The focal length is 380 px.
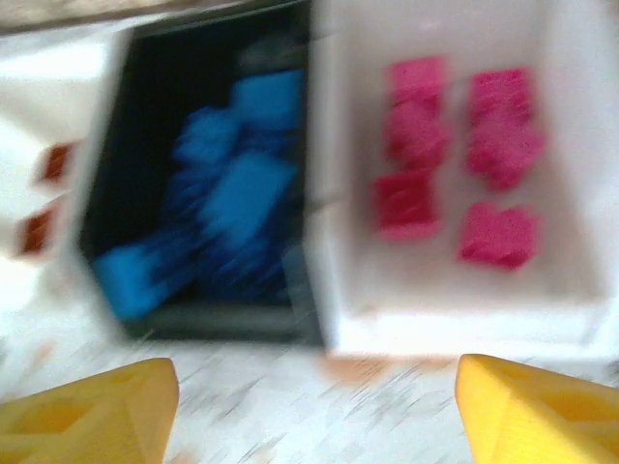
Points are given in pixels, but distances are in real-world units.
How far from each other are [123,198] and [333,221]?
12.7 cm

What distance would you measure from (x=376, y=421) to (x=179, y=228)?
154 mm

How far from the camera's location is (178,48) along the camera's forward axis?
0.720ft

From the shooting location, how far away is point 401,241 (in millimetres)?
216

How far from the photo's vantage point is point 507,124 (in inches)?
7.86

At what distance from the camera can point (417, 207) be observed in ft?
0.638

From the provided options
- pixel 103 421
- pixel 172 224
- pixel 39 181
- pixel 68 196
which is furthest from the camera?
pixel 39 181

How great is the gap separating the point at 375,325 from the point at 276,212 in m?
0.073

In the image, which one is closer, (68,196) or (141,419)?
(141,419)

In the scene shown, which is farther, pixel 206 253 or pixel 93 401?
pixel 206 253

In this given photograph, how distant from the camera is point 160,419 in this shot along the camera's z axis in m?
0.084

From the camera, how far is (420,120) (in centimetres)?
20.5

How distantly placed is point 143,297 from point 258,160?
0.089 metres

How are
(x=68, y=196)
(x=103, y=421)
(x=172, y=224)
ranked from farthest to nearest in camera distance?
1. (x=172, y=224)
2. (x=68, y=196)
3. (x=103, y=421)

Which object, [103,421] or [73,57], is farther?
[73,57]

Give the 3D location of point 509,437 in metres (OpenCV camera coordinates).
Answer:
(0.037, 0.039, 0.071)

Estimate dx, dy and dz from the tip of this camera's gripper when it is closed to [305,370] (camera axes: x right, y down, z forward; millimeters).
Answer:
(-5, 42, 117)

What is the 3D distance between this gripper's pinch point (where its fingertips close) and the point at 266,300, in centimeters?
10.4

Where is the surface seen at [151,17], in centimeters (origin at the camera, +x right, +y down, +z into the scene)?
(-15.2, -20.2, 35.3)

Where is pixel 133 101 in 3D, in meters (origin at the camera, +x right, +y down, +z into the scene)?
(-0.104, -0.076, 0.217)

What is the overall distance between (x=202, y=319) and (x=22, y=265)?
18.4cm

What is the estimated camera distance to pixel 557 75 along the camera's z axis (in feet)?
0.553

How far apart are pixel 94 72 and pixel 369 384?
260mm

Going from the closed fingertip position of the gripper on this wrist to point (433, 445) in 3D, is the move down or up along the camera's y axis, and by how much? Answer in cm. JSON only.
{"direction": "down", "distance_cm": 6.9}

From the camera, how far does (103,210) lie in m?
0.197

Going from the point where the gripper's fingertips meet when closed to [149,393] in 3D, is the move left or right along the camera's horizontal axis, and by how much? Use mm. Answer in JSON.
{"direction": "left", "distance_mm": 36}

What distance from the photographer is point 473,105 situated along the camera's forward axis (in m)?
0.211
